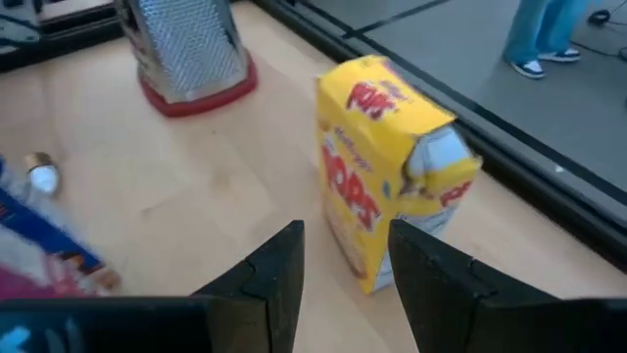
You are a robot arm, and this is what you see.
By how much does the camera's distance to the surface at (576, 258) exceed its distance to the surface at (270, 327), in centimetres?
Answer: 16.2
How far away from the viewer does the surface at (420, 333) sit, in centimetres?
Answer: 8.0
Of the two, the surface at (188, 36) and the surface at (276, 315), which is closest to the camera?
Answer: surface at (276, 315)
How far off is the surface at (416, 32) from whoever took this picture, in centimetres?
Answer: 214.0
I need the actual distance from the surface at (576, 258) to the surface at (188, 36), not the on-screen one. (Unit: centimetres)
Answer: 35.6
Distance of the surface at (201, 212) from the lens, in centimetres?
Answer: 25.5
